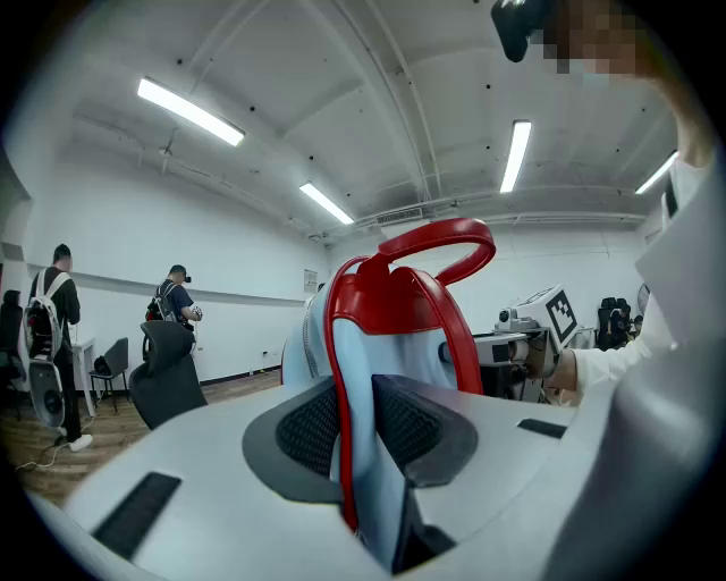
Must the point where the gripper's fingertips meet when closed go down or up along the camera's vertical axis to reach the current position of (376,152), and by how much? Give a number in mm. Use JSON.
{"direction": "up", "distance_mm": 2178}

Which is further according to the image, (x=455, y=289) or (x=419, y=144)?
(x=455, y=289)

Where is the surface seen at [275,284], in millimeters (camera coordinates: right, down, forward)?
(-1802, -121, 3365)

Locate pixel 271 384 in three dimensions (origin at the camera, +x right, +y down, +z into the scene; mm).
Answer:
(-1528, 1612, 2517)

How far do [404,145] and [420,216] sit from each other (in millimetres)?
1312

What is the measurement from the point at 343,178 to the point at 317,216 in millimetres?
1246

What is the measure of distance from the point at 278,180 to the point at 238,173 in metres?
0.69

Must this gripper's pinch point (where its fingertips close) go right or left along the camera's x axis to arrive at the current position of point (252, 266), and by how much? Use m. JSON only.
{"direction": "left", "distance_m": 2.063}

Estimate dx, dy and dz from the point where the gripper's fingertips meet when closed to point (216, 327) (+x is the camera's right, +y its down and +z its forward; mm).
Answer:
(-2414, 568, 2199)

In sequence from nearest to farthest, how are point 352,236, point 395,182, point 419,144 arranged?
point 419,144, point 395,182, point 352,236

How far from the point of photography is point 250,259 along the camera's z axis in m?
2.87

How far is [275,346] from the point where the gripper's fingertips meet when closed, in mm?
3836

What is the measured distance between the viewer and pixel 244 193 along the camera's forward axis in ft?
7.47

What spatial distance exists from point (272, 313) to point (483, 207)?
16.705 feet

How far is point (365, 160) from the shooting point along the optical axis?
2.38 m

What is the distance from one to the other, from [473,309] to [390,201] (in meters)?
2.98

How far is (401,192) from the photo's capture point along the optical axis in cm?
317.4

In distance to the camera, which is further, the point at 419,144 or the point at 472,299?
the point at 472,299

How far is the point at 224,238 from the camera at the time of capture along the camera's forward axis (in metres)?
2.41

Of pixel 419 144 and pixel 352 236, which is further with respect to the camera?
pixel 352 236

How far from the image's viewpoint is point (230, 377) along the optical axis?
2.40 metres

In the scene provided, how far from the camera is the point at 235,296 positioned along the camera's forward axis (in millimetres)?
2642

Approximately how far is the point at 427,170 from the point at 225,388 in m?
4.93

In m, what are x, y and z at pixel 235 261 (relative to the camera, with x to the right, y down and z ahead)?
(-2.225, -0.505, 2.615)

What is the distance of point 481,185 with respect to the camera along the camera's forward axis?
9.104 feet

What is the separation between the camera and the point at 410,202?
353.4cm

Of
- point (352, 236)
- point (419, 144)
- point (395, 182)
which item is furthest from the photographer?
point (352, 236)
